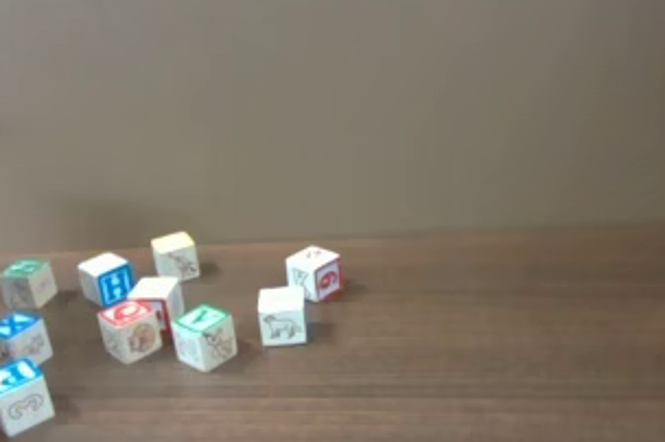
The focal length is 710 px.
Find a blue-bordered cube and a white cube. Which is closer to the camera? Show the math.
Blue-bordered cube: at (103, 272), depth ≈ 54.1 cm
White cube: at (16, 390), depth ≈ 41.0 cm
Comparison: 41.0 < 54.1
Closer to the camera: white cube
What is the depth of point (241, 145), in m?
0.606
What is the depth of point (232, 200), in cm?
63.0
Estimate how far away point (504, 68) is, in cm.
56.1
